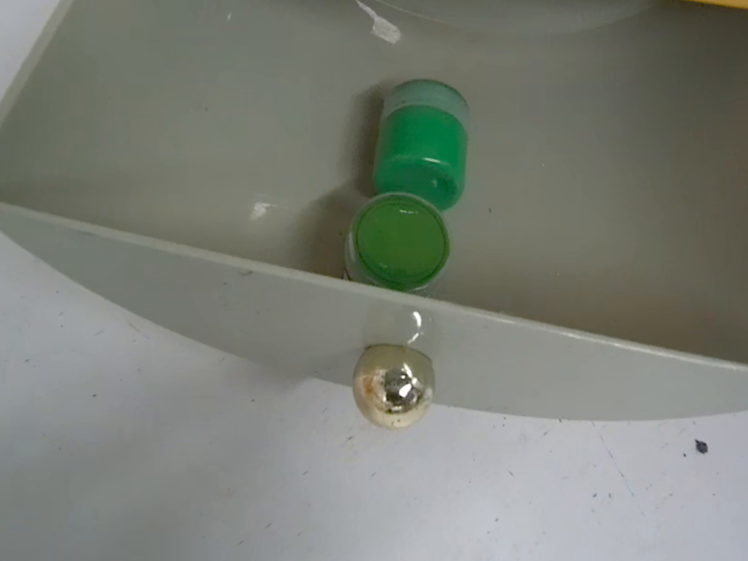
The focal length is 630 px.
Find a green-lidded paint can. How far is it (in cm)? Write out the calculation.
Location: (423, 140)
Edges: (378, 138), (466, 149)
Size in the image = √((466 - 378)² + (149 - 138)²) = 89 px
Real size ≈ 3.3 cm
Depth = focal length × real size / size in the image = 630 × 3.3 / 89 = 23.4 cm
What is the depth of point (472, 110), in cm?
27.8
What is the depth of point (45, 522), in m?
0.200
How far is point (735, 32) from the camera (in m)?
0.215
